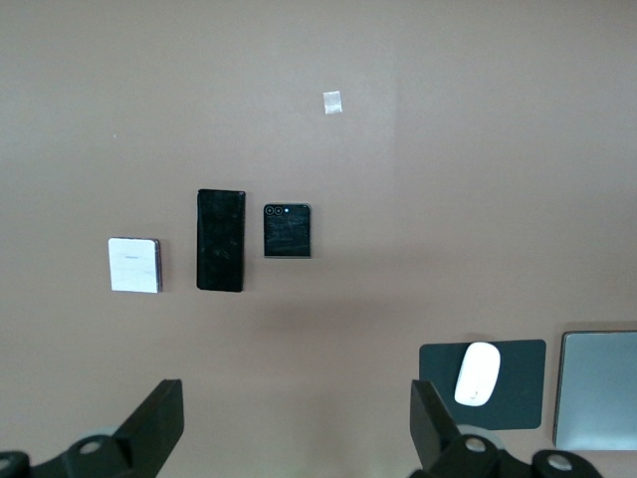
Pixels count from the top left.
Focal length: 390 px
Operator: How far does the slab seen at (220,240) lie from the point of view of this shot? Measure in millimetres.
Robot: 590 millimetres
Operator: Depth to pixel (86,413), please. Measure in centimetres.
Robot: 65.6 centimetres
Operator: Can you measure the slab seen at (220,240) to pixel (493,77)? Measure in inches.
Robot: 18.3 inches
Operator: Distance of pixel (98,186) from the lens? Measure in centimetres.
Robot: 58.6 centimetres
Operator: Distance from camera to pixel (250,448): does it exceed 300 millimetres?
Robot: yes
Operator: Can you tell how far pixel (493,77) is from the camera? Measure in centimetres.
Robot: 55.0 centimetres
